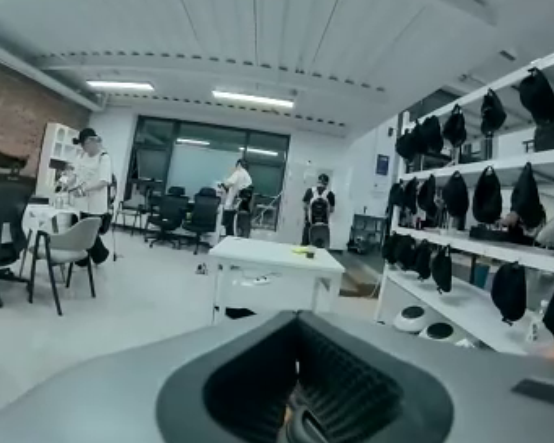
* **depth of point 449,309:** 46 inches
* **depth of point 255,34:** 89 inches
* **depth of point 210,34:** 91 inches
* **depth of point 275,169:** 186 inches
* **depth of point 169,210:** 175 inches
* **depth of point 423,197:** 56 inches
